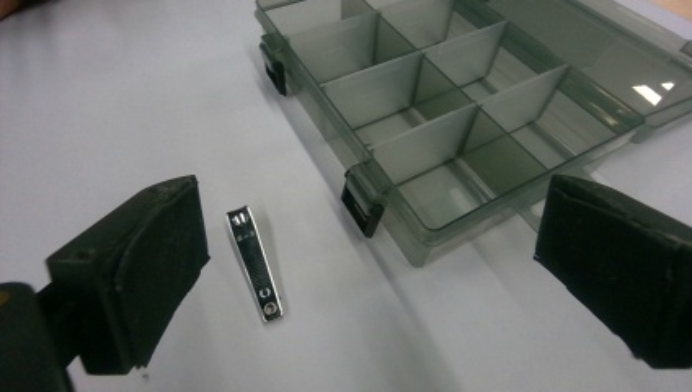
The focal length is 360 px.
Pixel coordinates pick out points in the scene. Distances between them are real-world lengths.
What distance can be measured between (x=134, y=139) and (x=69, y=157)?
0.123 feet

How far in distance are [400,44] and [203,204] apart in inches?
5.75

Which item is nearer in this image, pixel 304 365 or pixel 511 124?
pixel 304 365

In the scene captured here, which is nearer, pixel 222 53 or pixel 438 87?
pixel 438 87

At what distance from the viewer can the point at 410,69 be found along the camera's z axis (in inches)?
7.96

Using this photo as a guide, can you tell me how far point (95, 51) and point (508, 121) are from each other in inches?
11.85

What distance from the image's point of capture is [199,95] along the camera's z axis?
0.790 ft

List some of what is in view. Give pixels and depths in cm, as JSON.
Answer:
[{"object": "desk", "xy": [123, 98], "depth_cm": 24.0}, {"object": "flat metal clip", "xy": [255, 263], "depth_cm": 16.4}, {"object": "organizer box", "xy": [456, 123], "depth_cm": 17.7}]

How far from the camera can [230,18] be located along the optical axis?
29.5cm

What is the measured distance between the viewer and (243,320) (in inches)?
6.21

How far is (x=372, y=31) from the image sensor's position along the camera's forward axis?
227mm

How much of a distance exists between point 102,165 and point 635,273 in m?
0.25

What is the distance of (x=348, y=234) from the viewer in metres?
0.18

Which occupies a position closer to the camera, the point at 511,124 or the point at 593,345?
the point at 593,345

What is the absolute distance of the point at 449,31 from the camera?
259 millimetres

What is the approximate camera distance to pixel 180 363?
148 millimetres

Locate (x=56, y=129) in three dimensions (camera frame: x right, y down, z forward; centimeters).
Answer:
(-18.4, -4.2, 22.4)

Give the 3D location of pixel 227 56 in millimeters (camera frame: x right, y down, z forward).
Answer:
(-88, -104, 265)
